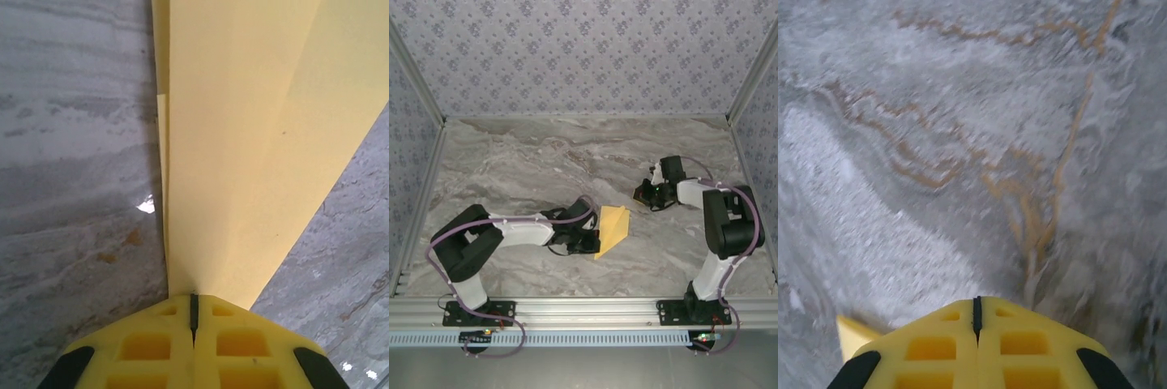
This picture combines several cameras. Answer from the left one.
In the tool frame, the paper at (266, 146)'s up/down displacement from the approach line is 4.5 centimetres up.
Compared with the fingertips, the paper at (266, 146) sits off to the side by 2.1 centimetres right.
